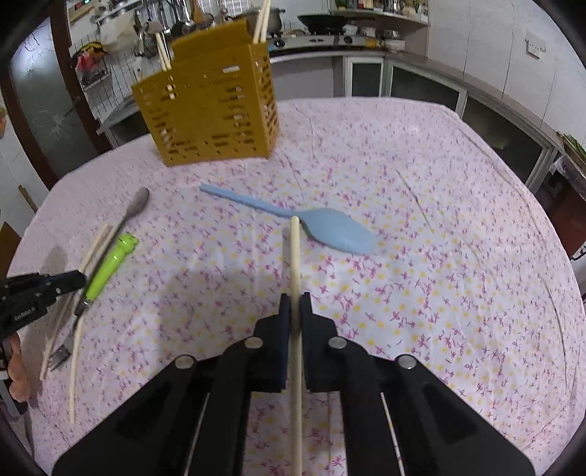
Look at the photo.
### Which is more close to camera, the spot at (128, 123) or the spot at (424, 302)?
the spot at (424, 302)

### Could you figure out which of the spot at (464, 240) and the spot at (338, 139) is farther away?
the spot at (338, 139)

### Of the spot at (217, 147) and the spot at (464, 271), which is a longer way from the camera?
the spot at (217, 147)

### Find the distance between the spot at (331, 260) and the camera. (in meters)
roughly 0.154 m

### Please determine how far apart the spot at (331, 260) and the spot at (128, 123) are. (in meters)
roughly 1.075 m

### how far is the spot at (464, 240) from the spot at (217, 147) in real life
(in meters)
roughly 0.268 m

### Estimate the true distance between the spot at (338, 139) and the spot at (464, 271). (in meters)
roughly 0.200 m

